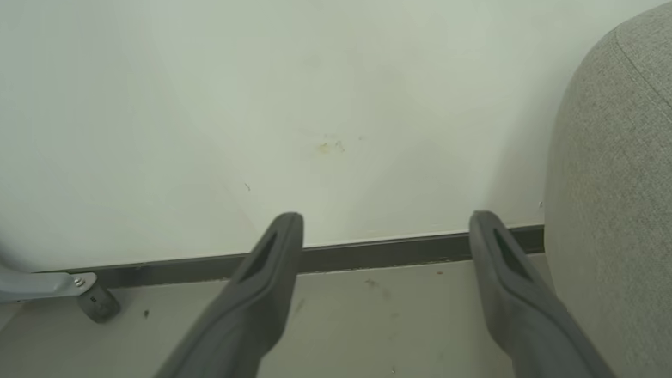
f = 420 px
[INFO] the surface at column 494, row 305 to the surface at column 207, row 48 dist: 0.44 meters
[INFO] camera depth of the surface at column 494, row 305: 0.09 meters
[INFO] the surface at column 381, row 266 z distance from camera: 0.60 meters
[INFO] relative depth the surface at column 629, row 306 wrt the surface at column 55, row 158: -0.43 meters
